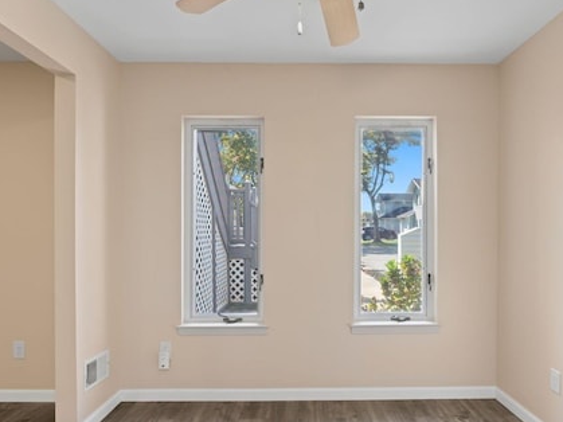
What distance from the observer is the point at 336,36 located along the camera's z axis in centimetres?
212

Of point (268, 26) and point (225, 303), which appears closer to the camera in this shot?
point (268, 26)

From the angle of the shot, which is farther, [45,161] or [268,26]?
[45,161]

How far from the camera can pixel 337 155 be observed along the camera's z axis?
139 inches

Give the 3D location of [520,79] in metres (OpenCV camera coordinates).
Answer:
(1.63, -0.89, 3.13)

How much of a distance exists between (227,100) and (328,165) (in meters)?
0.90

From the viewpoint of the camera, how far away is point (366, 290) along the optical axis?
11.8ft

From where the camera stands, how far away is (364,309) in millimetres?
3584

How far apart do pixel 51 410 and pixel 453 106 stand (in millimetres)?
3670

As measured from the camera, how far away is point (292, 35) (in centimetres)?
303

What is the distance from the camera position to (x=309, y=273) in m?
3.51

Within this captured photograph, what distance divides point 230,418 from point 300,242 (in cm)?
131

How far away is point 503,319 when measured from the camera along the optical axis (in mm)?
3353

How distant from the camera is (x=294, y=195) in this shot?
11.6ft

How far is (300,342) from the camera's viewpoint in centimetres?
349

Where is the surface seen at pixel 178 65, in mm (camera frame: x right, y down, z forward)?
(-767, -1088, 3601)

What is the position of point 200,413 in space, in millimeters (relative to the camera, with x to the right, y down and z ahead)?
(-557, 1409, 3269)

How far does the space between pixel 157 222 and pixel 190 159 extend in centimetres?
54

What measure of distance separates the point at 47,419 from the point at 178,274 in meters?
1.27

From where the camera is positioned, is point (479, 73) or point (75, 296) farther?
point (479, 73)

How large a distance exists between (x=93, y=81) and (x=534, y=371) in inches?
135
